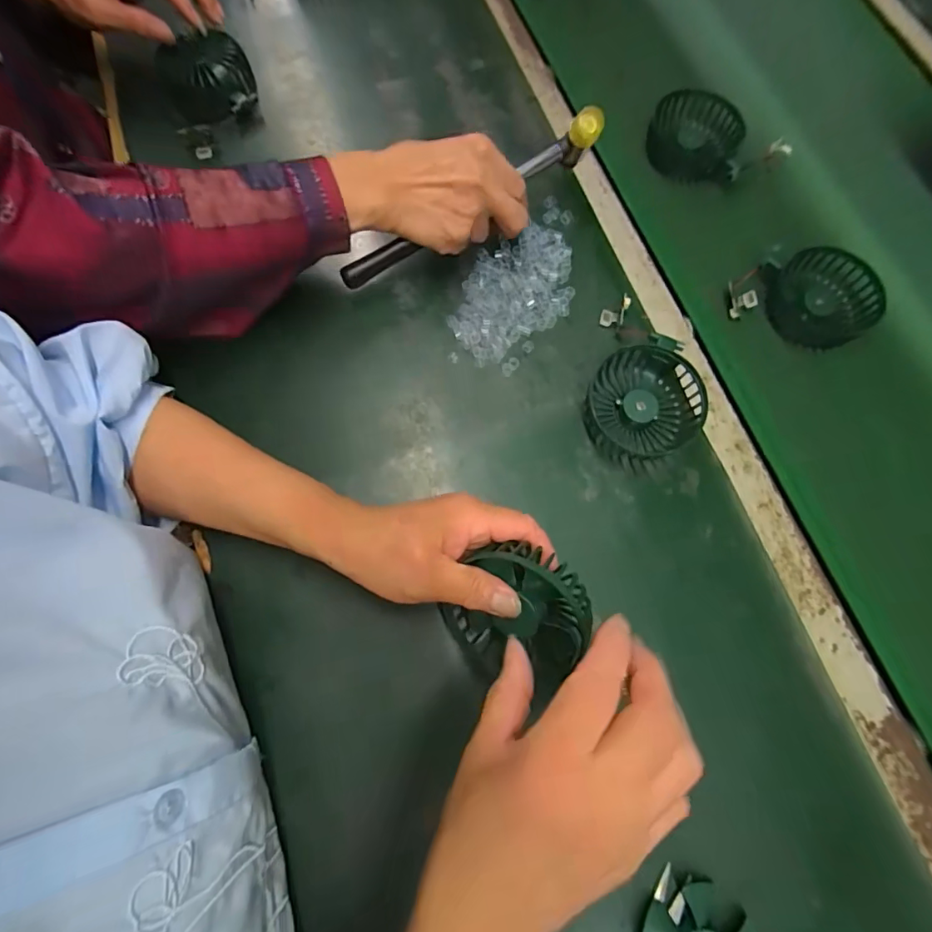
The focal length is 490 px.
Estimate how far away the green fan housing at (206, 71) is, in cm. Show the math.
Edges: (195, 31), (218, 123)
Actual span ~ 9.3 cm
Span in pixels = sqrt((218 - 195)**2 + (123 - 31)**2) = 95 px
Depth = focal length * actual span / span in pixels = 490 * 9.3 / 95 = 48.0 cm
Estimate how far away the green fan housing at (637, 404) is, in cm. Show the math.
Edges: (645, 343), (645, 468)
Actual span ~ 9.9 cm
Span in pixels = 468 - 343 = 125 px
Depth = focal length * actual span / span in pixels = 490 * 9.9 / 125 = 38.8 cm
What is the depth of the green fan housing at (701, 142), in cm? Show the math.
Edges: (646, 134), (745, 134)
Actual span ~ 10.0 cm
Span in pixels = 745 - 646 = 99 px
Depth = focal length * actual span / span in pixels = 490 * 10.0 / 99 = 49.5 cm
